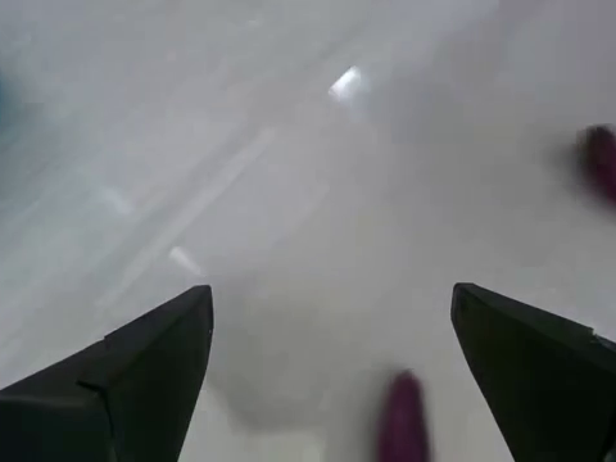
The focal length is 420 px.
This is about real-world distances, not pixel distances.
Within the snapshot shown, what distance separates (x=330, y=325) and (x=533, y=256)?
11.5cm

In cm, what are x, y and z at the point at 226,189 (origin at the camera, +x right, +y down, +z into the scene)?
(-3.7, -1.9, 18.6)

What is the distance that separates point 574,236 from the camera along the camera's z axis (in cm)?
22.7

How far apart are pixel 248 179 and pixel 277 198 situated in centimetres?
1.6

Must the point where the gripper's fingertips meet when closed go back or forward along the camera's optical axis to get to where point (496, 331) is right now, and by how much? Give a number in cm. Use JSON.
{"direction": "back", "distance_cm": 2.4}

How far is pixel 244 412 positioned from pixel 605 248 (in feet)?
0.682

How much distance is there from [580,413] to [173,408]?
0.231 feet

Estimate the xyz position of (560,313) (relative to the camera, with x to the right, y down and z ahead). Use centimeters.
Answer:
(12.9, 4.2, 21.6)

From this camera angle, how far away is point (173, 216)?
0.583ft

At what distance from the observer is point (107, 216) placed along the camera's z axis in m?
0.171

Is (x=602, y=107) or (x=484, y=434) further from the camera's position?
(x=602, y=107)

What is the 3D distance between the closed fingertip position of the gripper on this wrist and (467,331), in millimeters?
34

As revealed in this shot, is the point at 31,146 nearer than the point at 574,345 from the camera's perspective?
No

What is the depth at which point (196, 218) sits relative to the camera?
0.180 m

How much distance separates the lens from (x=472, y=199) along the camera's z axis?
21.6cm

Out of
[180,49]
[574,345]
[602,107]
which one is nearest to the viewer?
[574,345]

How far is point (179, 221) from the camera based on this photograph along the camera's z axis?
0.583 ft

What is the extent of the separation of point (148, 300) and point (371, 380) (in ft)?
0.338

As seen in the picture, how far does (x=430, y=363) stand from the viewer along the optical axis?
7.64 inches

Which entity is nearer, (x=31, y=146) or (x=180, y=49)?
(x=31, y=146)

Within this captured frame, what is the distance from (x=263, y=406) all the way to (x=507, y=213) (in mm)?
155

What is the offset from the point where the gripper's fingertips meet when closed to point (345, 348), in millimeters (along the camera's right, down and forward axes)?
(11, 32, 76)

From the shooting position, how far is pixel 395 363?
0.624 feet

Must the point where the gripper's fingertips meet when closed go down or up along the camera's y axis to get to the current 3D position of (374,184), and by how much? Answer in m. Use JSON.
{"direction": "up", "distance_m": 0.043}

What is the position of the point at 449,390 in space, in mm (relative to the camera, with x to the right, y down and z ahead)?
(66, 74, 194)

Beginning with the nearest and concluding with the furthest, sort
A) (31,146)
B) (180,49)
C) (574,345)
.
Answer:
(574,345)
(31,146)
(180,49)

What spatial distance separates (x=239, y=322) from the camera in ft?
0.579
